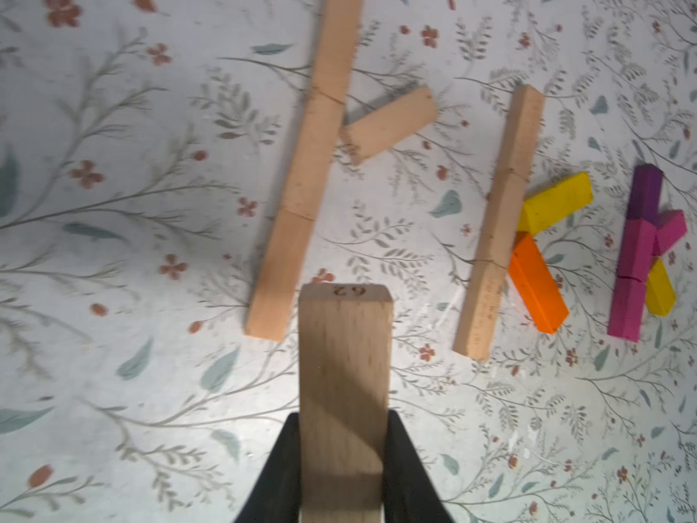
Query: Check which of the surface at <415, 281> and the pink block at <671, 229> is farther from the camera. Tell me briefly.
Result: The pink block at <671, 229> is deeper.
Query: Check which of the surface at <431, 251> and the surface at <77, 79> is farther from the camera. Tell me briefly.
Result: The surface at <431, 251> is deeper.
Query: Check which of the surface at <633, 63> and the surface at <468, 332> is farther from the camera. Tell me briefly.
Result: The surface at <633, 63> is deeper.
